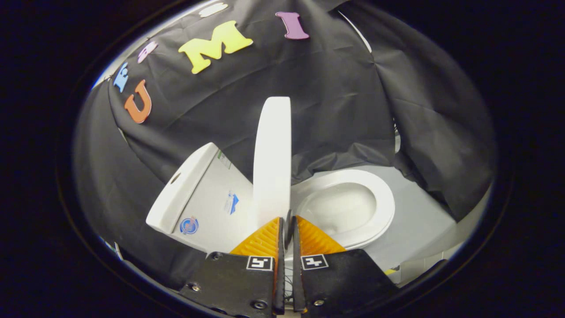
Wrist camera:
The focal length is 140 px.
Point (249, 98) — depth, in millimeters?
754 mm

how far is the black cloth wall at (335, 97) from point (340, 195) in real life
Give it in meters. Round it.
0.74 m

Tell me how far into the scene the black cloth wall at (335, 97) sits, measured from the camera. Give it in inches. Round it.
32 in

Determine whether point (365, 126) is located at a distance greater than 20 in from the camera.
yes

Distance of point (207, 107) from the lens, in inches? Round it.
28 in

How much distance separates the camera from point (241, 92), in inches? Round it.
28 in

